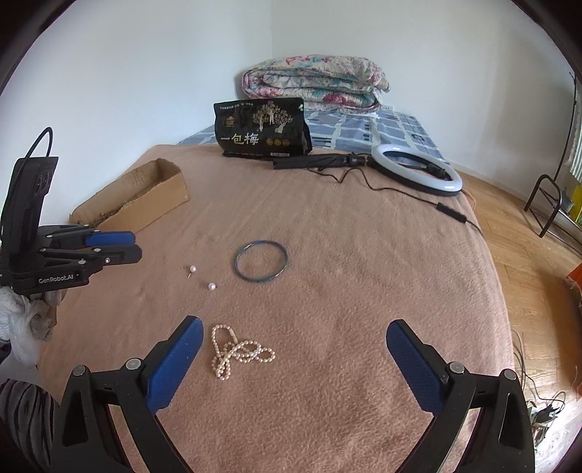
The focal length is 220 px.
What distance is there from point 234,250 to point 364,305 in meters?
0.185

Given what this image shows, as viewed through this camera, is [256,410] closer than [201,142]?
Yes

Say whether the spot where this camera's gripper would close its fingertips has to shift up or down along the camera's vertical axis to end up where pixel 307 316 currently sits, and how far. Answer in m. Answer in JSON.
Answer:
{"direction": "down", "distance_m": 0.032}

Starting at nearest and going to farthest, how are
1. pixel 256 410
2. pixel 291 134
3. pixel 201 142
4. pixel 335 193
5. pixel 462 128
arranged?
pixel 256 410 → pixel 335 193 → pixel 291 134 → pixel 201 142 → pixel 462 128

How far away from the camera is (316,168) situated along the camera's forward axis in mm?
473

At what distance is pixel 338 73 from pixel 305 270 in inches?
40.11

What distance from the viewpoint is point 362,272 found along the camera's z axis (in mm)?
274

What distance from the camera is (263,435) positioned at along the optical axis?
0.149 m

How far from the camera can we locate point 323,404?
170mm

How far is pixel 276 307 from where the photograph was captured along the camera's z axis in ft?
0.796

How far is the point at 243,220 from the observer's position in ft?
1.144

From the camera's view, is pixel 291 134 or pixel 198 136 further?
pixel 198 136

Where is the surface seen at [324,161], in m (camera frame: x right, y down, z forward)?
(0.068, -0.201, 0.459)

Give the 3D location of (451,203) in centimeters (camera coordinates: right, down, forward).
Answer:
(34.3, -10.6, 38.8)

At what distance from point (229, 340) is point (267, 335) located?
4.1 centimetres

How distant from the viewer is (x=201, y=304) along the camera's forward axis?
24.5 cm

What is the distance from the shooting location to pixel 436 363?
0.066 meters

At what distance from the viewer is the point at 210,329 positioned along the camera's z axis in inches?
8.80

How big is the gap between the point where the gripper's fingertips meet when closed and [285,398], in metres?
0.109

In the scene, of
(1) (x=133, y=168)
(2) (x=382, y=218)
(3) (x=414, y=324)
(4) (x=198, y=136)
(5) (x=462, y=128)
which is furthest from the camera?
(5) (x=462, y=128)

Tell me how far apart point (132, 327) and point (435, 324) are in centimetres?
37.0

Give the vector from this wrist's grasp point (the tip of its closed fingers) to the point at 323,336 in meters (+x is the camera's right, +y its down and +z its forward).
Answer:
(0.030, 0.050, 0.090)

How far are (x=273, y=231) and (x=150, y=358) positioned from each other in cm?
27.2

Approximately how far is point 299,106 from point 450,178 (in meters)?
0.414

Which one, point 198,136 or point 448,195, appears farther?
point 198,136

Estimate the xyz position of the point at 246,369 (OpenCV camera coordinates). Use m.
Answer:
(-0.046, 0.115, 0.195)

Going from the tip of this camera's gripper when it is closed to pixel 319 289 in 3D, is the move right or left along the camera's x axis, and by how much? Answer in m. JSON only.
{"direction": "right", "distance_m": 0.030}
